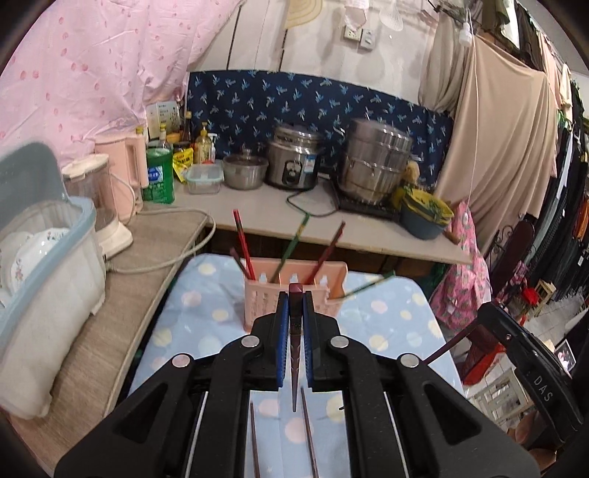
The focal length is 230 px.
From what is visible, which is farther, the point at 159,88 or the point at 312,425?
the point at 159,88

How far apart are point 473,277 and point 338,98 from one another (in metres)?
1.116

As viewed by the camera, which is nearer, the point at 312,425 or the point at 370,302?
the point at 312,425

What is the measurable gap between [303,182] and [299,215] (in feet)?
0.701

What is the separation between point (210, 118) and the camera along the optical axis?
41.00 inches

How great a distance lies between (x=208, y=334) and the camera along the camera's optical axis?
40.1cm

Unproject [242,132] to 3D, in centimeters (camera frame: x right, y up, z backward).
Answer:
(-28.1, 56.7, -109.9)

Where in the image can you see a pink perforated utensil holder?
[333, 285]

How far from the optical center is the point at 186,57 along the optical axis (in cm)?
70.0

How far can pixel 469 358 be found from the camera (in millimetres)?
936

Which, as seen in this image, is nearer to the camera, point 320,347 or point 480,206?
point 320,347

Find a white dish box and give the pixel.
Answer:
(41, 267)

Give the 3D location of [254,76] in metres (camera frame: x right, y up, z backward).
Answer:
(-0.199, 0.801, -0.896)

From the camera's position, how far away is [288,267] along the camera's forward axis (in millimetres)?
417

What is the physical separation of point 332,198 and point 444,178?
67.3 centimetres

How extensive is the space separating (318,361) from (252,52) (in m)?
1.355

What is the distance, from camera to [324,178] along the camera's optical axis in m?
1.210

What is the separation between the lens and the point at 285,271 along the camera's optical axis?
42.0cm

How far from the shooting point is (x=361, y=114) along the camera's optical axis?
3.279ft

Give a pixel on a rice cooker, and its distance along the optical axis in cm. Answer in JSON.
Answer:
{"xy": [295, 162], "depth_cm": 87.7}

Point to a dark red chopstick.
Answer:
(295, 368)
